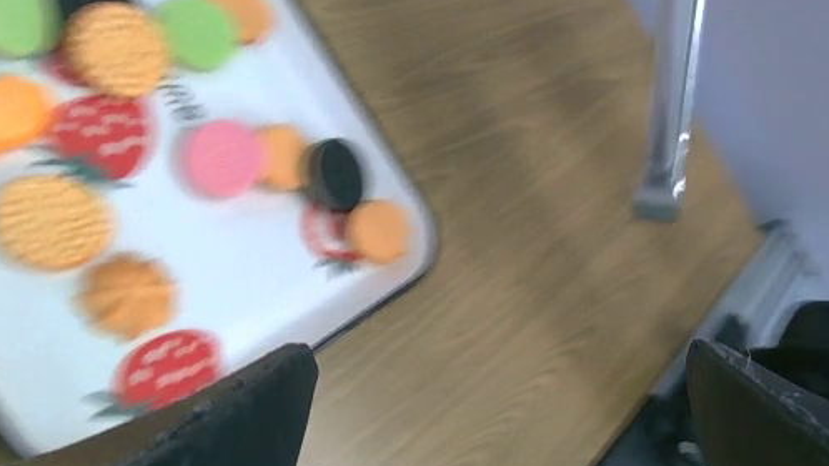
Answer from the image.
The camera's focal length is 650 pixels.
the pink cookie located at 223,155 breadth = 1.7 in
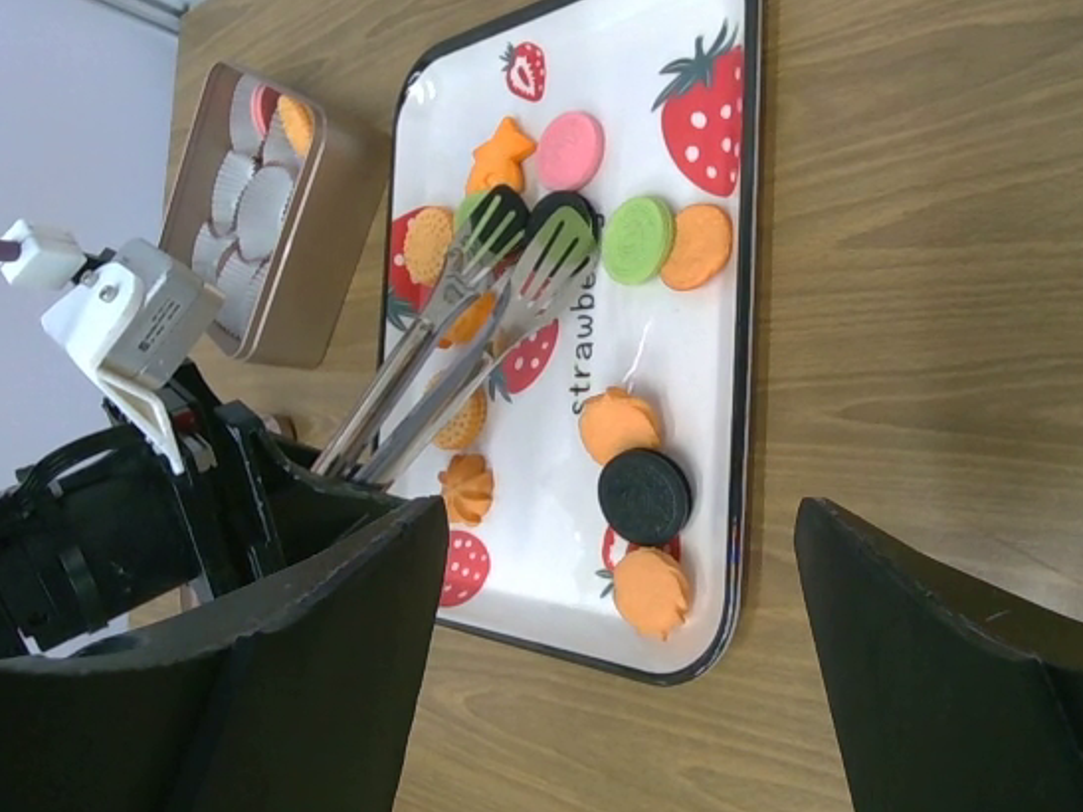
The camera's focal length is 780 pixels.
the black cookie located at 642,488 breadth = 1.8 in
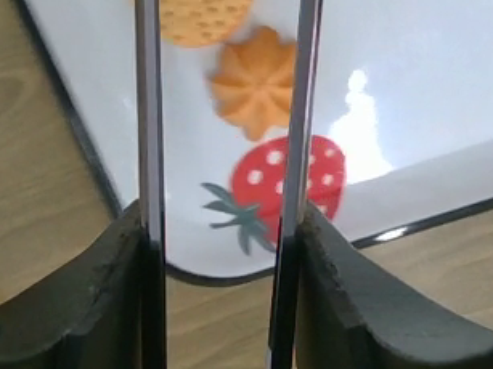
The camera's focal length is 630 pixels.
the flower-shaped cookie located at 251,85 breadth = 1.3 in
